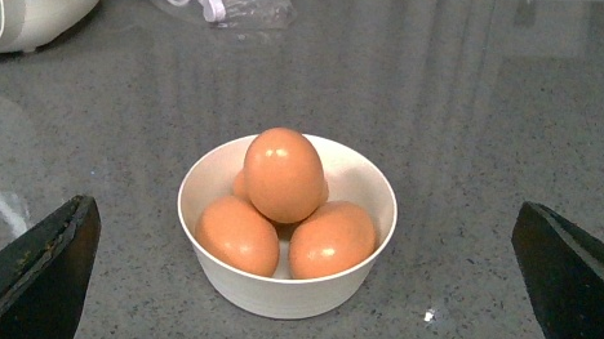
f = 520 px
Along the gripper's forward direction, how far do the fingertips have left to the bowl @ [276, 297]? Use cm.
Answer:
9.2
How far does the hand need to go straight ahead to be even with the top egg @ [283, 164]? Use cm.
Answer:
13.4
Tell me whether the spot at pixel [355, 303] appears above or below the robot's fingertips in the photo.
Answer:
below
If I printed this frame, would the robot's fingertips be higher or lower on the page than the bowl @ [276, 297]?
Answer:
higher
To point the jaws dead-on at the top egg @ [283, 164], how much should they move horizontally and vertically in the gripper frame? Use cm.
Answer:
right by 0.5, down by 8.9
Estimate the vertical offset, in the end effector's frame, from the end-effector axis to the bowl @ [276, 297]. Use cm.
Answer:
down by 13.8
